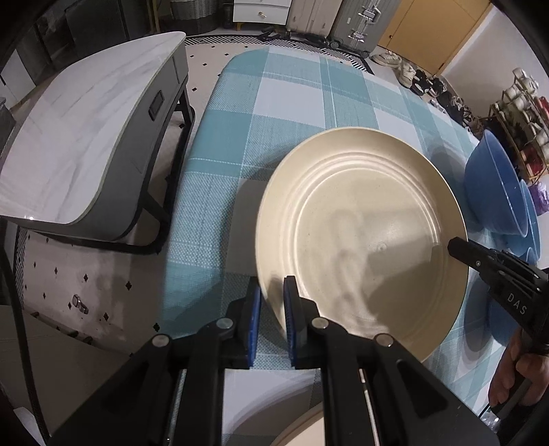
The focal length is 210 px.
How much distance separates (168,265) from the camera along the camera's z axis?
13.9 centimetres

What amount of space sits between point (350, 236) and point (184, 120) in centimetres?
72.5

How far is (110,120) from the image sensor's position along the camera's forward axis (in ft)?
0.837

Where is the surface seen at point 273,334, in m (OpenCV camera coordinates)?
(0.001, 0.076, 0.137)

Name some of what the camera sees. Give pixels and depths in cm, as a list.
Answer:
- table (281, 103): 19.6 cm
- cream plate (360, 237): 15.6 cm

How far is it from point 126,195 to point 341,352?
0.394m

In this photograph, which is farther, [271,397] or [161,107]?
[161,107]

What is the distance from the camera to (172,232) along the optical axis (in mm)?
147

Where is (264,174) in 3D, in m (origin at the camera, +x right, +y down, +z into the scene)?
(-0.007, -0.044, 0.170)

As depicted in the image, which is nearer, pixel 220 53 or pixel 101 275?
pixel 101 275

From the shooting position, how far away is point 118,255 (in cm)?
51.3

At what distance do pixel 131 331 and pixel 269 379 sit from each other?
22.20 inches

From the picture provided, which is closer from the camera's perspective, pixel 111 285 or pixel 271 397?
pixel 271 397

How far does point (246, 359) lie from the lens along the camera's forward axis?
6.5 centimetres

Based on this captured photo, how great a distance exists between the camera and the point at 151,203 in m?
0.427

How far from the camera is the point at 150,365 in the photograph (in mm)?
50

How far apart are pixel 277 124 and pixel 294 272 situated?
13.8 cm

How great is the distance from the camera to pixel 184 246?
5.69 inches
